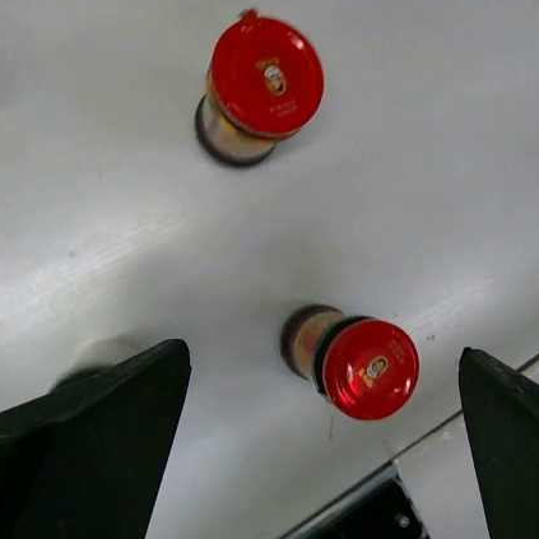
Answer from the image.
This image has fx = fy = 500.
Input: Test: the red-lidded jar seen at 359,358 width greater than 0.042 m?
Output: yes
Input: Determine the distance from the lid seen at 266,68 to the red-lidded jar seen at 359,358. [m] Digits only.
Output: 0.18
Input: For my lab report, what is the width of the lid seen at 266,68, in m? Digits only.
Output: 0.07
Input: From the camera, how far is the red-lidded jar seen at 359,358, in m? Digits only.
Output: 0.32
